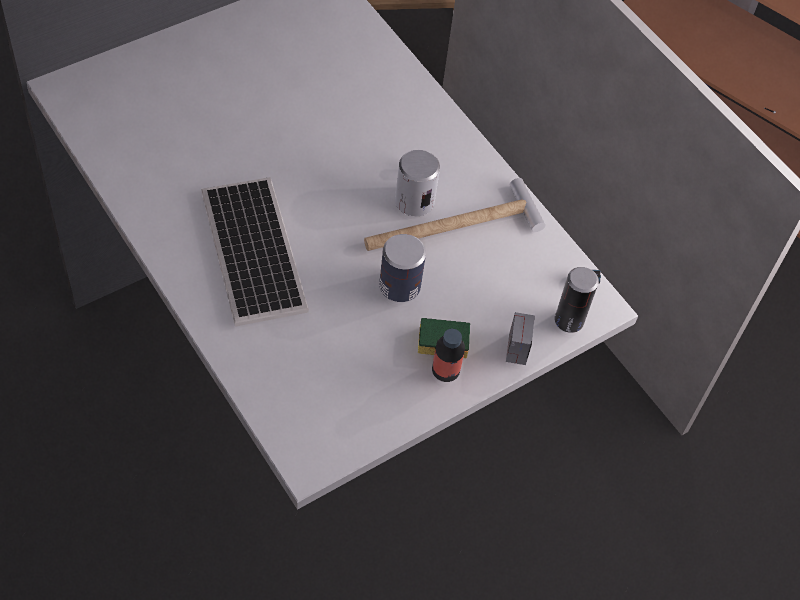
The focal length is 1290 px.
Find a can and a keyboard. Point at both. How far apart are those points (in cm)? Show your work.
Can: pixel (402, 267), depth ~ 218.0 cm
Keyboard: pixel (254, 252), depth ~ 228.9 cm
Difference across the image ~ 26.4 cm
Depth difference = 228.9 - 218.0 = 10.9 cm
Distance = sqrt(difference across the image**2 + depth difference**2) = sqrt(26.4**2 + 10.9**2) = 28.6 cm
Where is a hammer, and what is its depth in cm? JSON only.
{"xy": [471, 218], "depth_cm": 235.6}
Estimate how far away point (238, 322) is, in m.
2.208
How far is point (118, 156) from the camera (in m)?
2.405
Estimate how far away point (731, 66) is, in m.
3.319
